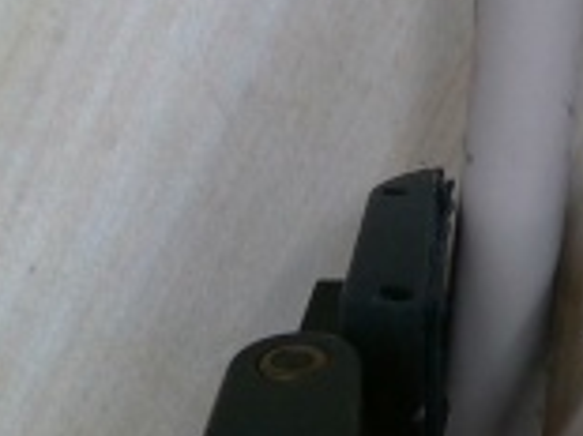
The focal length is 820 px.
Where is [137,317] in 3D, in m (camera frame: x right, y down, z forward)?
(-0.021, 0.015, 0.126)

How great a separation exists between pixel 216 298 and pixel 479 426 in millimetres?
46

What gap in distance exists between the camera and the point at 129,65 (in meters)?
0.127

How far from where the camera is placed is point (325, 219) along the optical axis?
0.120 metres

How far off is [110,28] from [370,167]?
43mm

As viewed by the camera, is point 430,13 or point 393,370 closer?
point 393,370

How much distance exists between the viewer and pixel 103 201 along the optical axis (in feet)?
0.418

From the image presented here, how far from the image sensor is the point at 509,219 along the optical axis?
3.49 inches

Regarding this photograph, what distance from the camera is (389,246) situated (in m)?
0.085

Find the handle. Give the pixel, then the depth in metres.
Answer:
(528, 16), 0.085 metres

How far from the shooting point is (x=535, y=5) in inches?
3.32

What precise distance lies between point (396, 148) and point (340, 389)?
0.181 feet

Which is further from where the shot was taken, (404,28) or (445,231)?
(404,28)

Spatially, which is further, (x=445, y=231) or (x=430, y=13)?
(x=430, y=13)

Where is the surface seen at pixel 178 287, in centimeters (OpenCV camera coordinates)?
(-1.6, 1.0, 12.4)

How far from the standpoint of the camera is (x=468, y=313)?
92mm

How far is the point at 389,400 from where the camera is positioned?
0.078 m
